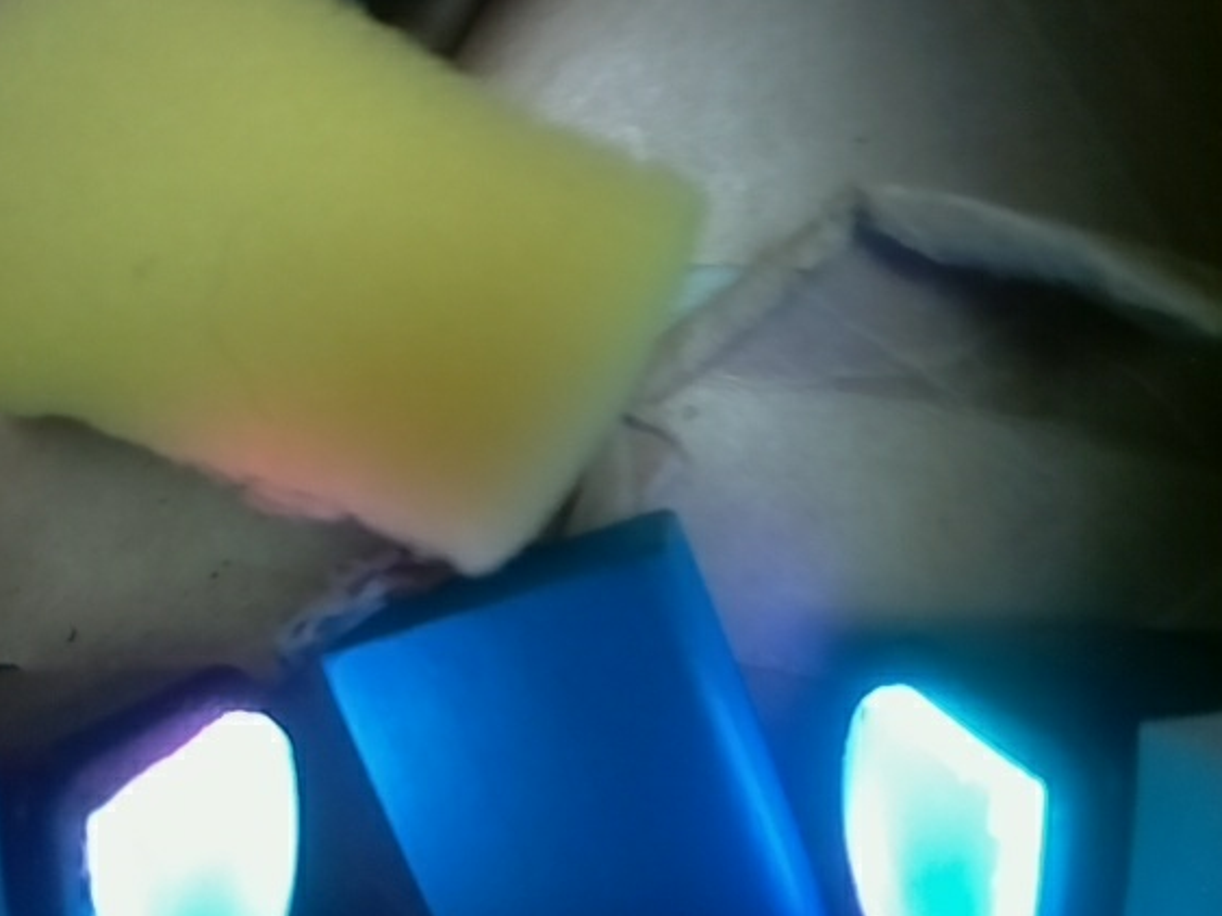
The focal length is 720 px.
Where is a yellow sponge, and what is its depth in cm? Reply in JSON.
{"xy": [187, 213], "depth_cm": 4.4}
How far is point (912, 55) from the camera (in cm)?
6.8
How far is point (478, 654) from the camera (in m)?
0.05
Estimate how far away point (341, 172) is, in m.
0.04
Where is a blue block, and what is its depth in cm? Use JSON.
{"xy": [550, 713], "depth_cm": 5.2}
